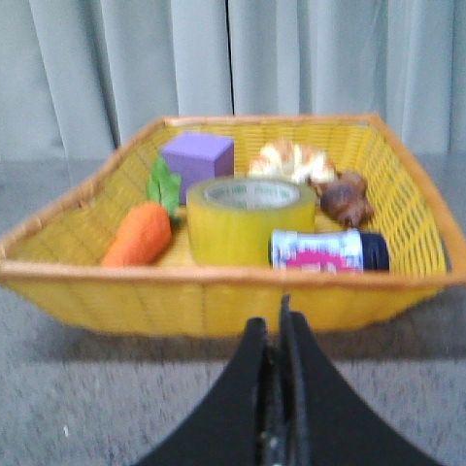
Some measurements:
Query: Which way would a fan aimed from the yellow tape roll seen at <235, 214> at the toy carrot seen at <145, 232> push the air, left or right as seen by the camera?
Result: left
Query: After releasing the toy carrot seen at <145, 232>, which way in the camera image should the wrist move to get to the yellow tape roll seen at <235, 214>, left or right?
Result: right
Query: If I nudge the purple block seen at <198, 155> horizontally to increase its separation from the gripper, does it move left or right?
Result: left
